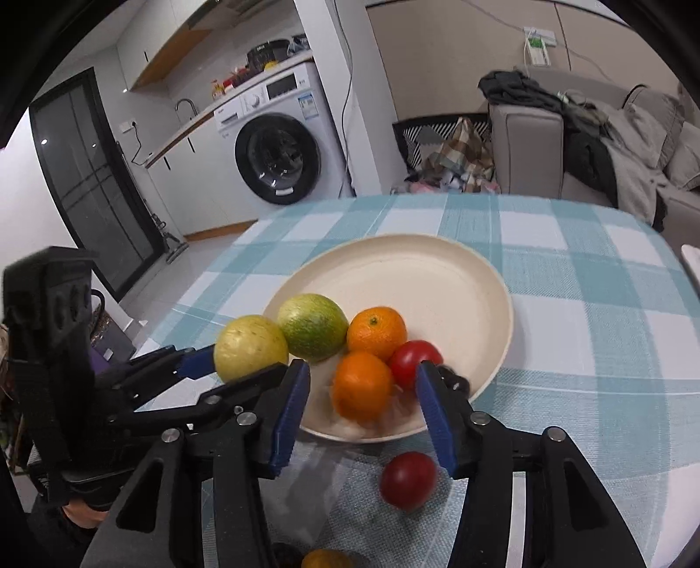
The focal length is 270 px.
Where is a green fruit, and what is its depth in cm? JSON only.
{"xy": [313, 326], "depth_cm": 17.3}
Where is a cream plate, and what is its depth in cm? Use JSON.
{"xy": [438, 262], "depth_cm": 23.7}
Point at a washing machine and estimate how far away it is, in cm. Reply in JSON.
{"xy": [276, 157], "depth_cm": 123.9}
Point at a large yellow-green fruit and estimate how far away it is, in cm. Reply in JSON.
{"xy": [250, 354], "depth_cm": 14.3}
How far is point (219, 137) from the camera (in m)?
1.128
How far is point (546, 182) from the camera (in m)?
0.621
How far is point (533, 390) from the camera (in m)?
0.141
